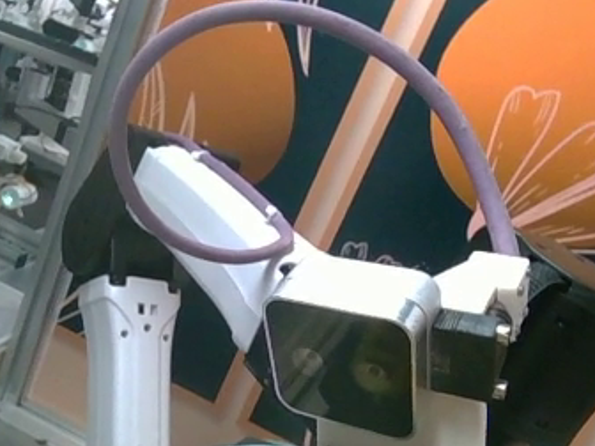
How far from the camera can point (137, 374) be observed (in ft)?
1.58

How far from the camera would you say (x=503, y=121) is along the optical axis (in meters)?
0.69

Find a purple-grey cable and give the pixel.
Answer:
(250,13)

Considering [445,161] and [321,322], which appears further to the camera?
[445,161]

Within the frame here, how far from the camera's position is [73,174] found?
70.8 centimetres

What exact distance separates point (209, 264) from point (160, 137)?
0.12m

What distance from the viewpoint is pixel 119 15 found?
0.68m

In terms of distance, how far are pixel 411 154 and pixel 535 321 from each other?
0.47 meters

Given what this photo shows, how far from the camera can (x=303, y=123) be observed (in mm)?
715

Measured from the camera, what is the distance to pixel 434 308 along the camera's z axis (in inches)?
7.15

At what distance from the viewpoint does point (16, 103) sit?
926mm

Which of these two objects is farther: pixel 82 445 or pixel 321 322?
pixel 82 445

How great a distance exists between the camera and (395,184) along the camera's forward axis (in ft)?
2.33

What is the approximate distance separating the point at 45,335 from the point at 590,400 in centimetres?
65.8

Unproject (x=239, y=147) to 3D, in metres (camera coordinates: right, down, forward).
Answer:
(-0.060, -0.076, 0.729)

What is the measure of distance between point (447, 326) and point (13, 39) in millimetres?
878

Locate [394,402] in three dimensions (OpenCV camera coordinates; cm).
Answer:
(2.6, 4.8, 18.6)

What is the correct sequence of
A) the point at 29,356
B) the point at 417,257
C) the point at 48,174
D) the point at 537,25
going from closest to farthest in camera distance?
the point at 537,25 < the point at 417,257 < the point at 29,356 < the point at 48,174
